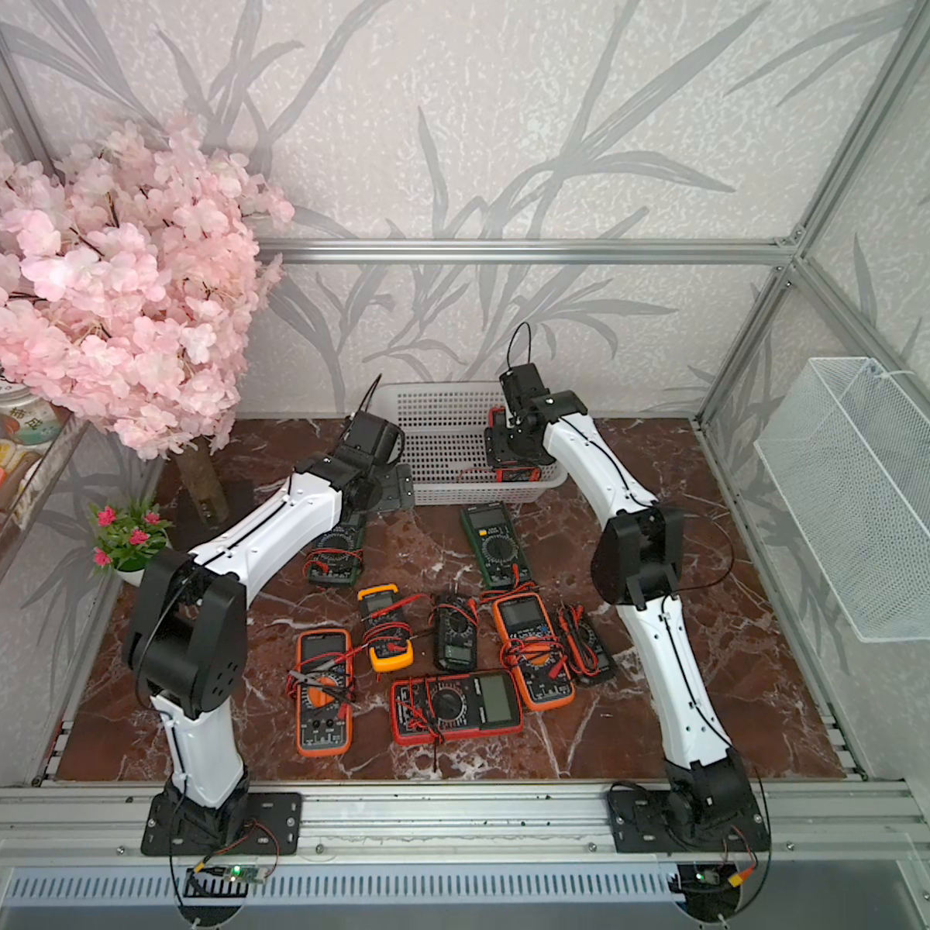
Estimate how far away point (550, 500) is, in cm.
110.2
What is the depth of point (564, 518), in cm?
107.3
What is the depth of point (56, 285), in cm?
49.5
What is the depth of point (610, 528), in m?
0.672
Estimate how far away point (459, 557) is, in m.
1.021
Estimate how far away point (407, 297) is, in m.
1.057
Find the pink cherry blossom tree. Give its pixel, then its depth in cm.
(118, 277), 53.3 cm
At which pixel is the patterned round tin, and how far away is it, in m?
(39, 423), 0.737 m
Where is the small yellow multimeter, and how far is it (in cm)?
(393, 650), 85.7 cm
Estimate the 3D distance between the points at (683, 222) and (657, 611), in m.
0.656
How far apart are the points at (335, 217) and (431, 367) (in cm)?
36.0
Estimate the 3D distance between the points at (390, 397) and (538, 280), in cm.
35.3
